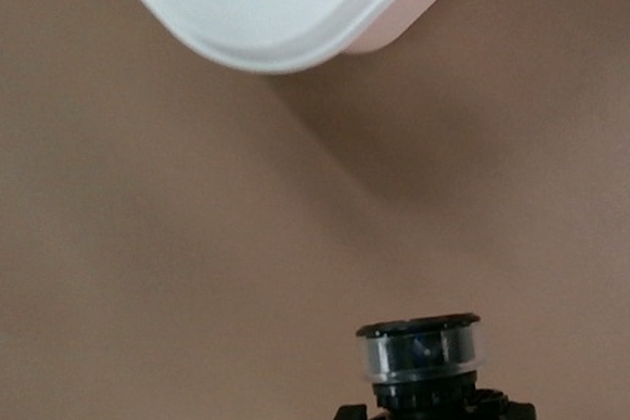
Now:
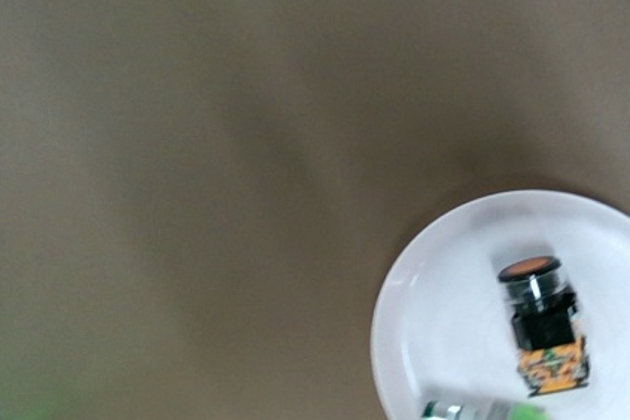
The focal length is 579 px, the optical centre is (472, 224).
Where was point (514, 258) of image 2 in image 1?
out of view
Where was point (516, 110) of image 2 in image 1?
[607, 405]
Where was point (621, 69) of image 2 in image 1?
out of view
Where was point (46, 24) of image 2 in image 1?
[195, 396]
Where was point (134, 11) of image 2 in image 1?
[272, 376]
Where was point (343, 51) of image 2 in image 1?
hidden
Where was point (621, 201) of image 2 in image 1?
out of view
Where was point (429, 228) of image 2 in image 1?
out of view
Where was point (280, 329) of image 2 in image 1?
out of view
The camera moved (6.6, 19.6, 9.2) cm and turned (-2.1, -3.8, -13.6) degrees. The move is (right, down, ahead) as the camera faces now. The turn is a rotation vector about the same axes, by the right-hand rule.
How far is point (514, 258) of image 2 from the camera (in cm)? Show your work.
Match in image 1: out of view, so can't triangulate
Depth: about 31.8 cm
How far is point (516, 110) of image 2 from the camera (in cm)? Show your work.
Match in image 1: (607, 405)
Lens distortion: small
Without the rotation = (607, 405) rotated by (2.1, 3.8, 13.6) degrees = (602, 416)
Parallax in y = 416 - 110 = 306 px
Pixels from centre = 416 - 224 = 192 px
Depth = (focal length * move down - pixels from centre * move ahead) / parallax = (579 * 19.6 - 192 * 9.2) / 306 = (11348.4 - 1766.4) / 306 = 9582 / 306 = 31.3 cm
